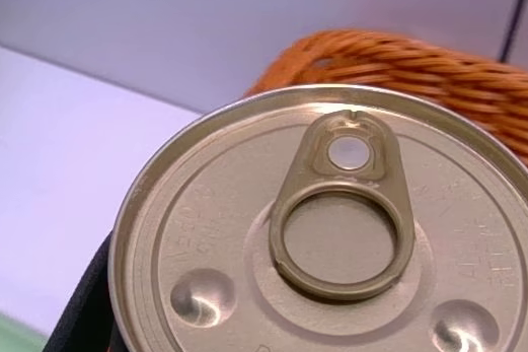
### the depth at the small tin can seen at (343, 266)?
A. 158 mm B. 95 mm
B.

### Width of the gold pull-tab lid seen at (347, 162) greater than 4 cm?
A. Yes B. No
B.

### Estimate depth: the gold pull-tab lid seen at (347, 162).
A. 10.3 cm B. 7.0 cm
A.

